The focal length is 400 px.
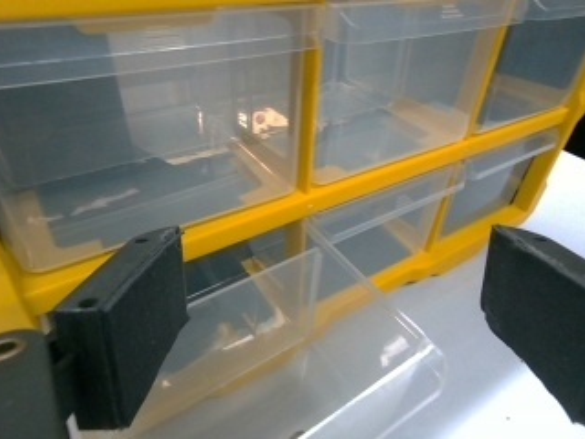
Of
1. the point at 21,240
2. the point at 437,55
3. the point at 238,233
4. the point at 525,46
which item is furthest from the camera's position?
the point at 525,46

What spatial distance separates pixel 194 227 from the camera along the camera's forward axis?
169 millimetres

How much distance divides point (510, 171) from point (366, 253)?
0.157 metres

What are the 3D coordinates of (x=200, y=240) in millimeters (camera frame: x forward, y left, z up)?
(167, 38, -9)

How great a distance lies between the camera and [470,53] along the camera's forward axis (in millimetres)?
208

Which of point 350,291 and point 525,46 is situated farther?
point 525,46

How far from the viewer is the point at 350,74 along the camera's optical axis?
17.4 cm

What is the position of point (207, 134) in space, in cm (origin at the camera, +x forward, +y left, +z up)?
(15.3, 3.2, 3.3)

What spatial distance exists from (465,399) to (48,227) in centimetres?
23.9

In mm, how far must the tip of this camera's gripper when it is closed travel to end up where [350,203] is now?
100

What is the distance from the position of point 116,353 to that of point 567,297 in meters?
0.081

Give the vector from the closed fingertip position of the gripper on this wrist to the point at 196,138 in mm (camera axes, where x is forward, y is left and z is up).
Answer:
(38, 49, 38)

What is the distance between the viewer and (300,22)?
13.6 cm

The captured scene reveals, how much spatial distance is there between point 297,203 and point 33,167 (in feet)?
0.346

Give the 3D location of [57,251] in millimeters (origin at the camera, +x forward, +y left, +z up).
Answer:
(142, 83, -11)

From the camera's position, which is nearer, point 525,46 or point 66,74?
point 66,74

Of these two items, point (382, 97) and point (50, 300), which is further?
point (382, 97)

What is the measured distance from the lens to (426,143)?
22.7 cm

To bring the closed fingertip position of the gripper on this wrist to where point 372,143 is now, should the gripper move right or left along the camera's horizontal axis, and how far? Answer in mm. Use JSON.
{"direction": "right", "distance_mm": 28}

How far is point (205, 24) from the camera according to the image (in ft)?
0.389

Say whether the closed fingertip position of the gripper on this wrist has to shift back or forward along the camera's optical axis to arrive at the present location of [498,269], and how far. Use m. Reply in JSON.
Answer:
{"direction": "back", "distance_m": 0.021}

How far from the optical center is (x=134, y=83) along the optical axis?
129 millimetres

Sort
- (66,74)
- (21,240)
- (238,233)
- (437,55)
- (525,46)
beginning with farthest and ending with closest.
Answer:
(525,46)
(437,55)
(238,233)
(21,240)
(66,74)

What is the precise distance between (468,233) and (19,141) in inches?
12.08

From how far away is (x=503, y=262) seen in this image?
9.0 centimetres

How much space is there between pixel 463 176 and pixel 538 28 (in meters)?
0.094

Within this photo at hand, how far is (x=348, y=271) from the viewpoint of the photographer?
0.180 m
